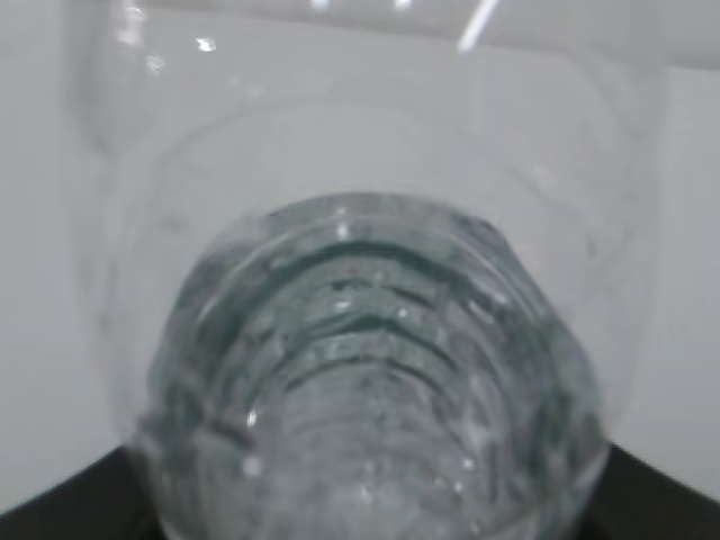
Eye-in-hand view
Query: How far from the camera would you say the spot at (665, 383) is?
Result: 17.4 centimetres
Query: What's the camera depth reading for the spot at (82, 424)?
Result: 16.2 centimetres
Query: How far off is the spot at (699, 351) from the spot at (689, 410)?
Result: 2.6 centimetres
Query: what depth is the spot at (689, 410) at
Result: 16.7 centimetres
